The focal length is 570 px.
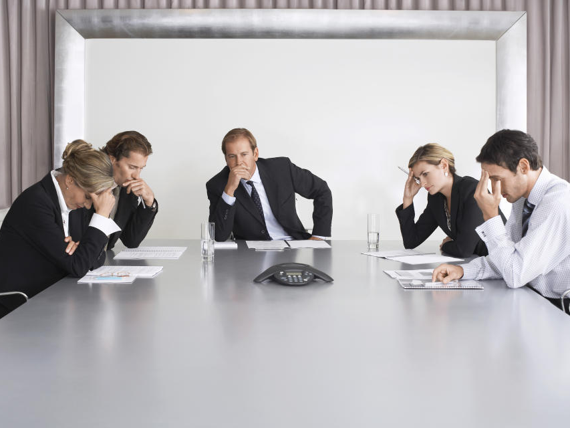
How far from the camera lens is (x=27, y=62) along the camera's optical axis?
13.8 ft

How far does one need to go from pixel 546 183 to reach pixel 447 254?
2.01ft

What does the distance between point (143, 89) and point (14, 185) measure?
3.97ft

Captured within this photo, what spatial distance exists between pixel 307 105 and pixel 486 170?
2.31 metres

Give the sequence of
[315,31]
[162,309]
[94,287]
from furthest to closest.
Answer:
[315,31]
[94,287]
[162,309]

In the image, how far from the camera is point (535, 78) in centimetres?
418

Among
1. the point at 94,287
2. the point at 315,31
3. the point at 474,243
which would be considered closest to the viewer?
the point at 94,287

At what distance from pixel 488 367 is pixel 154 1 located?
12.8ft

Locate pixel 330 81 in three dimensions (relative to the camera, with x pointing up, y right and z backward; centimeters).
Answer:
(98, 34, -422)

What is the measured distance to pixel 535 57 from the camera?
4.18 m

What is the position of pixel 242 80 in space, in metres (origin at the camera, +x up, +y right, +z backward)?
(0.99, -0.32, -4.21)

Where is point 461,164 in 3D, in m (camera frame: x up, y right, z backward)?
(0.37, 1.32, -4.22)

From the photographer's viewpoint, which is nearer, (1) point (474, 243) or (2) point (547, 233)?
(2) point (547, 233)

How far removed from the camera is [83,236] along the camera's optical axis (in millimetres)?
2001

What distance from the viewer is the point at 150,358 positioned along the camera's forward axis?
3.52 ft

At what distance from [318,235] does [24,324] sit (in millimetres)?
2302

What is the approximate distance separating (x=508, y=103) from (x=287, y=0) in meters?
1.80

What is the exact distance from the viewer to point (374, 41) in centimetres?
420

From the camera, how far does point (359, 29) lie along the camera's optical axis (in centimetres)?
412

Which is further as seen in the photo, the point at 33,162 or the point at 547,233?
the point at 33,162

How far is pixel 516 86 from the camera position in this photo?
415 centimetres

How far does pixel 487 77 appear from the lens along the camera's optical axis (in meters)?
4.21

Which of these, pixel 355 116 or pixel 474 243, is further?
pixel 355 116
